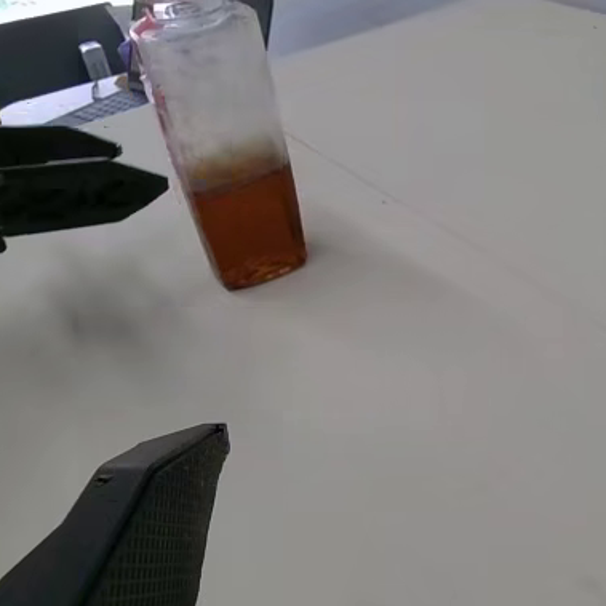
The drink seen at x=248, y=219 has a width of five centimetres.
